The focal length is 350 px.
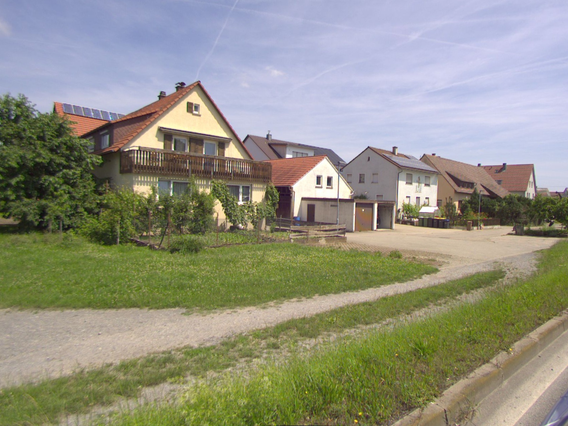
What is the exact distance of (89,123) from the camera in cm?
3489

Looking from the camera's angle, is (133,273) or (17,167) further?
(17,167)

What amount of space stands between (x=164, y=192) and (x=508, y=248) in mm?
17677

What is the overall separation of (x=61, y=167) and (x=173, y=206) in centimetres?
662

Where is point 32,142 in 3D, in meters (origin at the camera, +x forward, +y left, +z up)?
(17.85, 12.29, 3.32)

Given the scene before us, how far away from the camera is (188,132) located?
73.6ft

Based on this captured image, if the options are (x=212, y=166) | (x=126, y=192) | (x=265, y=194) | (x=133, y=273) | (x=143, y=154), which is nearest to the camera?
(x=133, y=273)

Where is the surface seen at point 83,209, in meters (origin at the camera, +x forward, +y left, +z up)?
(18.91, 10.44, 0.17)

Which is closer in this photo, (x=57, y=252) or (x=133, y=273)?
(x=133, y=273)

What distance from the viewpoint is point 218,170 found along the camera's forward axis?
71.2 ft

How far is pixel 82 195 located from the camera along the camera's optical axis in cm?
1948

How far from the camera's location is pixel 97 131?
79.0ft

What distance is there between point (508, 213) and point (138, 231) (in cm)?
4775

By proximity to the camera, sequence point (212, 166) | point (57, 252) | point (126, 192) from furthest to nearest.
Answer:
point (212, 166), point (126, 192), point (57, 252)

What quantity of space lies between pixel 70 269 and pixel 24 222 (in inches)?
466

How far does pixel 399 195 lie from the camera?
4234cm

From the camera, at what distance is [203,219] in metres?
19.4

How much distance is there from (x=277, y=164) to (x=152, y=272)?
29.5 m

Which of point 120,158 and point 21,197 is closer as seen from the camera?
point 21,197

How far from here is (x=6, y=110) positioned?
18.4m

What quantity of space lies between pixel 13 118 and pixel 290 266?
17867 mm

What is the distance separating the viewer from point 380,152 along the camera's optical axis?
4385 cm

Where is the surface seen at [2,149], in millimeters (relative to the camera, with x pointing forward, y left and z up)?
(17972, 13787, 2975)
